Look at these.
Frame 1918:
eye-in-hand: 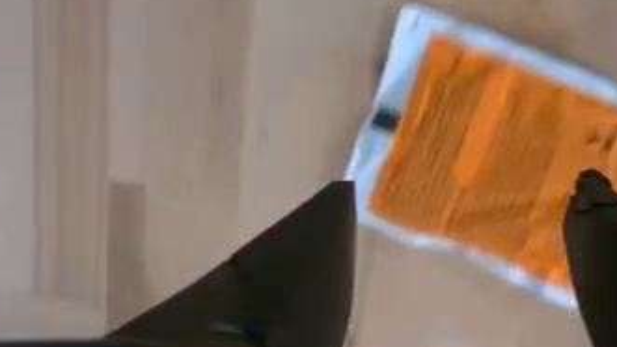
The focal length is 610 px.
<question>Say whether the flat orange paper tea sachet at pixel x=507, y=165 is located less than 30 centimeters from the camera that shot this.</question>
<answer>Yes.</answer>
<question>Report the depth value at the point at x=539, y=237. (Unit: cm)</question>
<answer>Looks like 16.5 centimeters.</answer>
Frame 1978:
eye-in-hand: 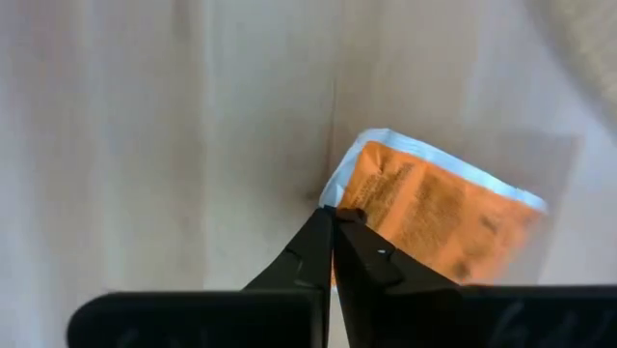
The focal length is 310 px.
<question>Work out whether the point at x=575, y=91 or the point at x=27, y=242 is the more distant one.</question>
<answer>That's the point at x=27, y=242.</answer>
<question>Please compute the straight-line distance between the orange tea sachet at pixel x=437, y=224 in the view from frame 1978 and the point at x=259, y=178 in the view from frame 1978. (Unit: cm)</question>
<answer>approx 6.9 centimeters</answer>
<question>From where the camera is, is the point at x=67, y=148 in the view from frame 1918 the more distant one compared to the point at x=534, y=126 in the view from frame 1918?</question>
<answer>Yes.</answer>
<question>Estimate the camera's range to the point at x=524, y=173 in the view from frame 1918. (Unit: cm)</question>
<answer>Approximately 16.1 centimeters.</answer>
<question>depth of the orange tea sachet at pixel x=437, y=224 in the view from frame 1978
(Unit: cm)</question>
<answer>Around 11.7 centimeters.</answer>
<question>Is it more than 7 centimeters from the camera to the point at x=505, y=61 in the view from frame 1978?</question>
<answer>Yes.</answer>
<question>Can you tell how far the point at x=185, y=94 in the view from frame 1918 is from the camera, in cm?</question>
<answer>The camera is 19.0 centimeters from the point at x=185, y=94 in the view from frame 1918.</answer>
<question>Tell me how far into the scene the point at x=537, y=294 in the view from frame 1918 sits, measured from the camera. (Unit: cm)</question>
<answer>Somewhere near 17.7 centimeters.</answer>
